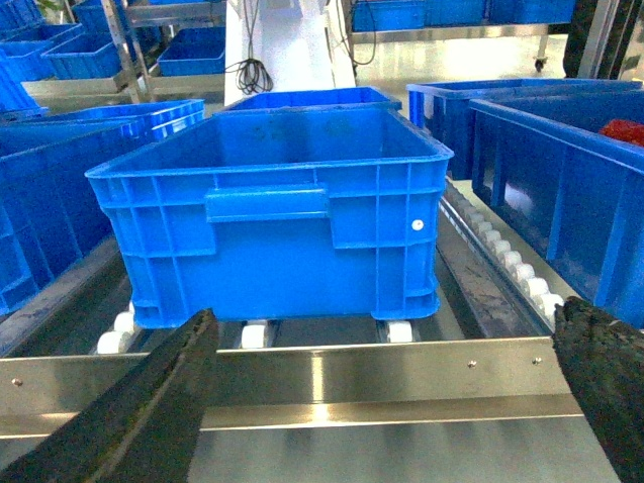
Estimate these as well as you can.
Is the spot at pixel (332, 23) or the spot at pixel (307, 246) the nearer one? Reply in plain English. Between the spot at pixel (332, 23) and the spot at pixel (307, 246), the lens is nearest to the spot at pixel (307, 246).
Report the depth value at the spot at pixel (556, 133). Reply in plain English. The spot at pixel (556, 133) is at a depth of 0.457 meters.
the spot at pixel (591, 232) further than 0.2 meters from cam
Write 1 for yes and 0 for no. 1
